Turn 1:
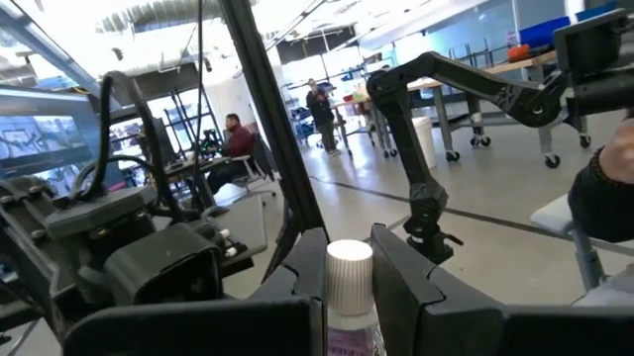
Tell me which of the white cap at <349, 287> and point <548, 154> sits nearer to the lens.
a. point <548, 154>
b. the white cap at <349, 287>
b. the white cap at <349, 287>
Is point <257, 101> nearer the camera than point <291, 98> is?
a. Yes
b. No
a. Yes
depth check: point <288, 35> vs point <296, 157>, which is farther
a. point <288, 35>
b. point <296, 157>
a. point <288, 35>
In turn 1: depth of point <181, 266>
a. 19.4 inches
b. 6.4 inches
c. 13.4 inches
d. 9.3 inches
b. 6.4 inches
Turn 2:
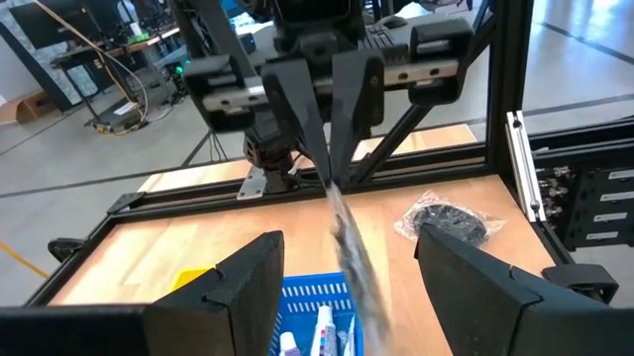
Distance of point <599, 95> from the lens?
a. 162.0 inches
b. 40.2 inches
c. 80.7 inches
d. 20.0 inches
c. 80.7 inches
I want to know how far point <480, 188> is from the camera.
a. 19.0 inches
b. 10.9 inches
a. 19.0 inches
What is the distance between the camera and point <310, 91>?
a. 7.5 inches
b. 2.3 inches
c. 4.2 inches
a. 7.5 inches
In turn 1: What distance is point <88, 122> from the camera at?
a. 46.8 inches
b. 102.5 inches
a. 46.8 inches
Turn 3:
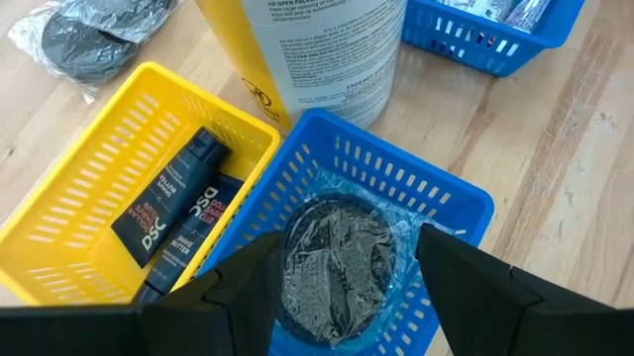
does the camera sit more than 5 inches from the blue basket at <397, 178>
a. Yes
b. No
a. Yes
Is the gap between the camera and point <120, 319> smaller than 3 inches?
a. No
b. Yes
b. Yes
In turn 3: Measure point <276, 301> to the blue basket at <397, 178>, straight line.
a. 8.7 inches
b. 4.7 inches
b. 4.7 inches
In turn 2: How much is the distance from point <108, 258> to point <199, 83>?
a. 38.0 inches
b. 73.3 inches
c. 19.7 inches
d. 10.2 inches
c. 19.7 inches
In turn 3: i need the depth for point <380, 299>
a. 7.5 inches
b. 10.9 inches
a. 7.5 inches
